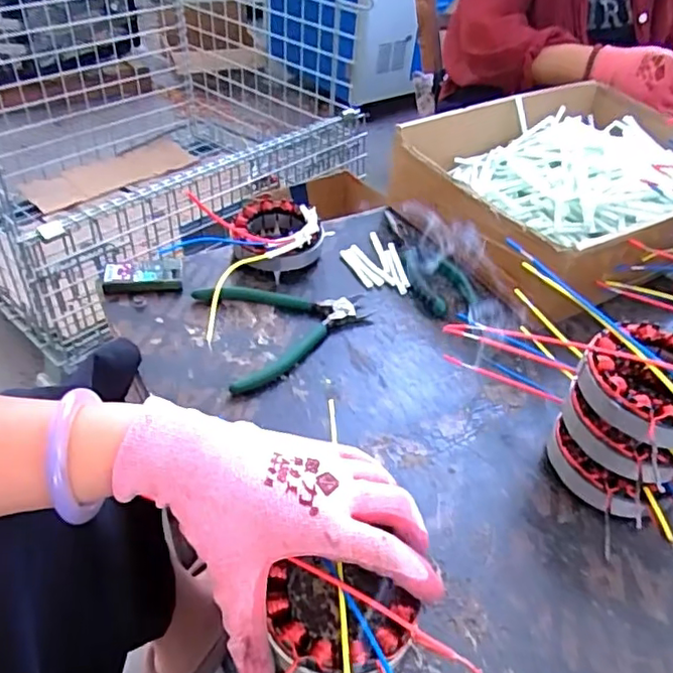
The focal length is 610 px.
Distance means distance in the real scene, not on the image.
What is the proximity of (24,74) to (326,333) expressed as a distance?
58.93 inches

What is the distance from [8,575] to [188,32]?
5.325 ft

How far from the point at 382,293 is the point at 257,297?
115 millimetres

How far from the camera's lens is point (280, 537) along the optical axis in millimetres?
298

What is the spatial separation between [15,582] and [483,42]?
3.256 feet

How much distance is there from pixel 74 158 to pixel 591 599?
1.59m

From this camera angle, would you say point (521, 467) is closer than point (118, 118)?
Yes

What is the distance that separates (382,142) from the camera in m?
1.40

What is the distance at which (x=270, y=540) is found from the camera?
0.30 metres

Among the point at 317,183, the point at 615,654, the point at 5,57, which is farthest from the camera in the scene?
the point at 5,57

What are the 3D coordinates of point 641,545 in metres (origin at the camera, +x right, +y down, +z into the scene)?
(0.199, 0.136, 0.394)

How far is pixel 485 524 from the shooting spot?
1.299 feet

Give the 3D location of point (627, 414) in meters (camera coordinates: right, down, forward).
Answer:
(0.171, 0.046, 0.357)

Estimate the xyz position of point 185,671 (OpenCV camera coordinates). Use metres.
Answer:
(-0.165, 0.368, 0.664)

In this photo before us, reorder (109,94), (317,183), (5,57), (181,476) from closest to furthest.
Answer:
(181,476)
(317,183)
(5,57)
(109,94)

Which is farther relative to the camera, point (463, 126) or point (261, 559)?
point (463, 126)

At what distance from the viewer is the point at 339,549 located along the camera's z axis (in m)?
0.30

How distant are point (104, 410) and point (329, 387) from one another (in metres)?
0.19

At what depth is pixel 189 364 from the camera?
478 mm

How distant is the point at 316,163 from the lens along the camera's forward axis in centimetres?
131.2

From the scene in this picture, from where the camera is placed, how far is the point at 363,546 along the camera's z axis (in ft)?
0.99

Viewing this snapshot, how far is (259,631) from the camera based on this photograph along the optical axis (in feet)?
0.99

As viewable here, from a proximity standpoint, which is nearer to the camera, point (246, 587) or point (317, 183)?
point (246, 587)
